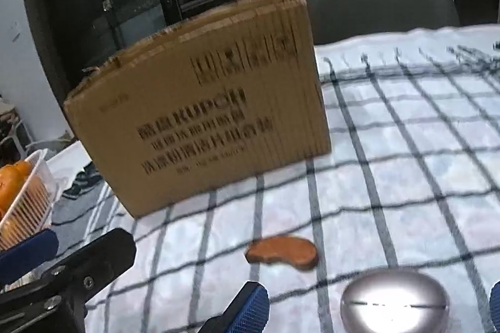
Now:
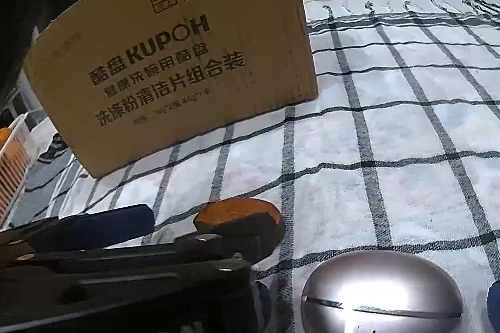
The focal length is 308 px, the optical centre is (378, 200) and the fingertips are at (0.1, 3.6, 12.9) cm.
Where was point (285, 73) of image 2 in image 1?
[305, 135]
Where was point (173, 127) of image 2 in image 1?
[209, 176]
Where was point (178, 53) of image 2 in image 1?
[218, 117]
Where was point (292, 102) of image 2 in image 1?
[310, 156]
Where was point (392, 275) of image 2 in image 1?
[402, 284]
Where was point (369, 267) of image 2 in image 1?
[386, 280]
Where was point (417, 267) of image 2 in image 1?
[417, 278]
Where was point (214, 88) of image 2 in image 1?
[248, 146]
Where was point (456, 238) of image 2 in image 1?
[443, 258]
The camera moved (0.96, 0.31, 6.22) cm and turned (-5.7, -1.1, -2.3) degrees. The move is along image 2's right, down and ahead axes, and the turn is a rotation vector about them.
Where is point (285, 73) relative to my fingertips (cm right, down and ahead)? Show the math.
Match in image 1: (305, 135)
Lens distortion: too large to triangulate
Estimated depth ~ 20.2 cm
Right of the camera ~ -6.7 cm
Down from the camera ~ -9.2 cm
Offset = (right, down, depth) - fingertips = (-6.7, -9.2, 20.2) - (0.1, 3.6, 12.9) = (-6.8, -12.8, 7.3) cm
Between the fingers? no
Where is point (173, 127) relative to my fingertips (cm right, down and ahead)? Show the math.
Match in image 1: (209, 176)
Lens distortion: too large to triangulate
Estimated depth ~ 19.8 cm
Right of the camera ~ -16.1 cm
Down from the camera ~ -5.7 cm
Offset = (right, down, depth) - fingertips = (-16.1, -5.7, 19.8) - (0.1, 3.6, 12.9) = (-16.2, -9.3, 6.9) cm
Between the fingers? no
